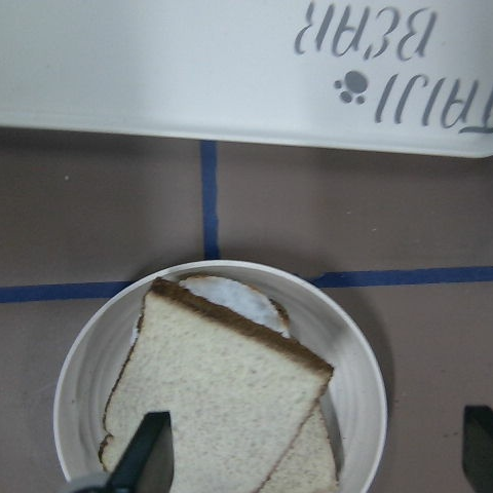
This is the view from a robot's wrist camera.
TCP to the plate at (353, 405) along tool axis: 13.9 centimeters
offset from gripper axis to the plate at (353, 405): right 3.5 centimeters / down 5.9 centimeters
